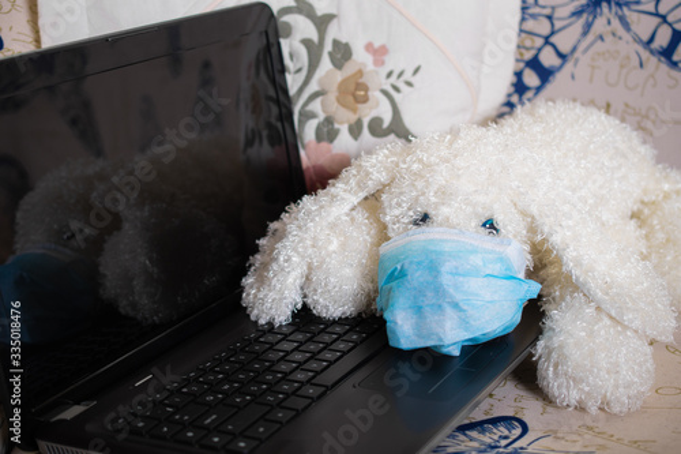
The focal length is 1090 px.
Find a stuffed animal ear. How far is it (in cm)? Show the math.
Pixel: (316, 237)
Edges: (249, 312), (399, 143)
Apparent size = √((399 - 249)² + (312 - 143)²) = 226 px
True size ≈ 21.6 cm
Depth = focal length × true size / apparent size = 1090 × 21.6 / 226 = 104.2 cm
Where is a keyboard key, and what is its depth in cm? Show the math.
Pixel: (350, 360)
Edges: (312, 383), (384, 337)
Apparent size = √((384 - 312)² + (383 - 337)²) = 85 px
True size ≈ 7.7 cm
Depth = focal length × true size / apparent size = 1090 × 7.7 / 85 = 98.7 cm
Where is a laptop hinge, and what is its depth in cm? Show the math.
Pixel: (71, 411)
Edges: (49, 419), (96, 402)
Apparent size = √((96 - 49)² + (419 - 402)²) = 50 px
True size ≈ 4.2 cm
Depth = focal length × true size / apparent size = 1090 × 4.2 / 50 = 91.6 cm
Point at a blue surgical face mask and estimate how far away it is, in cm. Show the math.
Pixel: (451, 288)
Edges: (379, 293), (538, 284)
Apparent size = √((538 - 379)² + (293 - 284)²) = 159 px
True size ≈ 14.1 cm
Depth = focal length × true size / apparent size = 1090 × 14.1 / 159 = 96.7 cm
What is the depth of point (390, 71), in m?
1.267
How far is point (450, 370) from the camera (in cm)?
95.2
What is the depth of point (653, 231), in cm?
115.8
